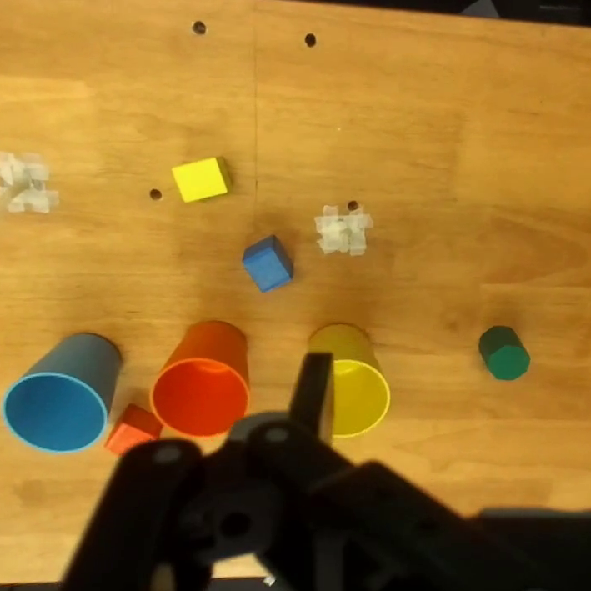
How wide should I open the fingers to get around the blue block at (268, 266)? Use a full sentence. For the blue block at (268, 266), the width is 3.6 cm.
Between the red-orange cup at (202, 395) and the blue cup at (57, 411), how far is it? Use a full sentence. The blue cup at (57, 411) and the red-orange cup at (202, 395) sit about 11.9 cm from each other.
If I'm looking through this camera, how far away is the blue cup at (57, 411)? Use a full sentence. The picture puts the blue cup at (57, 411) at a depth of 51.6 cm.
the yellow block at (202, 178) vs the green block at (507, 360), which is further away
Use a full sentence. For the yellow block at (202, 178) versus the green block at (507, 360), the deeper object is the green block.
